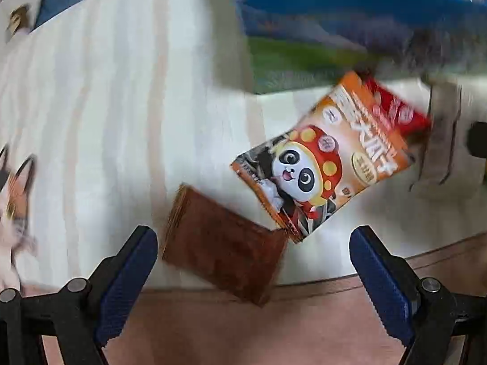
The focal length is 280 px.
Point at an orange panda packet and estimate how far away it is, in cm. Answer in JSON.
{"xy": [345, 146], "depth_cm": 19.1}
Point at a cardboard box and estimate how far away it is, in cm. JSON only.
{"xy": [306, 35], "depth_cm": 13.7}
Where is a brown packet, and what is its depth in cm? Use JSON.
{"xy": [211, 242], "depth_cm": 18.7}
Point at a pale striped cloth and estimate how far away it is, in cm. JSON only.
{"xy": [127, 99], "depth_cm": 21.8}
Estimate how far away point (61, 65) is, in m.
0.232
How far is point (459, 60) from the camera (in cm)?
16.3
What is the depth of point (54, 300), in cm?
5.5
